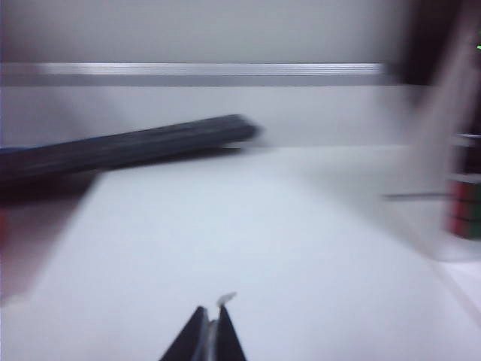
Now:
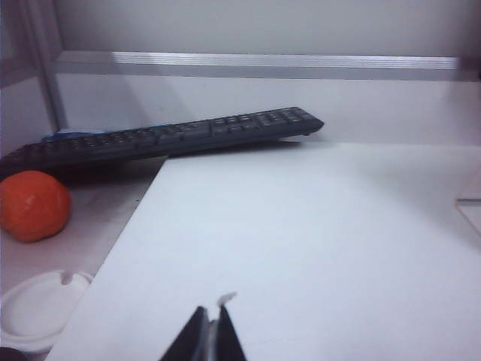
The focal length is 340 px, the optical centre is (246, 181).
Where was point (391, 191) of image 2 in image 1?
[326, 191]
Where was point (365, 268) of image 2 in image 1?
[300, 267]
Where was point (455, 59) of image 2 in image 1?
[382, 65]
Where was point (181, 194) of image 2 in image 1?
[119, 207]
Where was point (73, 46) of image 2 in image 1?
out of view
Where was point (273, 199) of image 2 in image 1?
[214, 207]
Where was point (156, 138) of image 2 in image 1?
[92, 150]
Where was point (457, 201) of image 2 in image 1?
[384, 197]
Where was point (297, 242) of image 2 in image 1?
[236, 247]
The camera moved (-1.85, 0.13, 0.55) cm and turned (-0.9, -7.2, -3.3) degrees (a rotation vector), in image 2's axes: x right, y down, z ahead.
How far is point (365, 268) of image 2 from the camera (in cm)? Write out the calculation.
Match in image 1: (300, 267)
Lens distortion: small
Corrected for the turn = (300, 267) rotated by (0.9, 7.2, 3.3) degrees = (340, 268)
Shift in x = 340 - 365 = -25 px
Pixels from centre = 340 - 246 = 94 px
Depth = (focal length * move right - pixels from centre * move ahead) / shift = (340 * (-1.85) - 94 * 0.55) / (-25) = (-629 - 51.7) / (-25) = -680.7 / (-25) = 27.2 cm
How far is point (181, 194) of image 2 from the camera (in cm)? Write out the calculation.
Match in image 1: (119, 207)
Lens distortion: small
Corrected for the turn = (119, 207) rotated by (0.9, 7.2, 3.3) degrees = (165, 195)
Shift in x = 165 - 181 = -16 px
Pixels from centre = 165 - 246 = -81 px
Depth = (focal length * move right - pixels from centre * move ahead) / shift = (340 * (-1.85) - (-81) * 0.55) / (-16) = (-629 - (-44.55)) / (-16) = -584.45 / (-16) = 36.5 cm
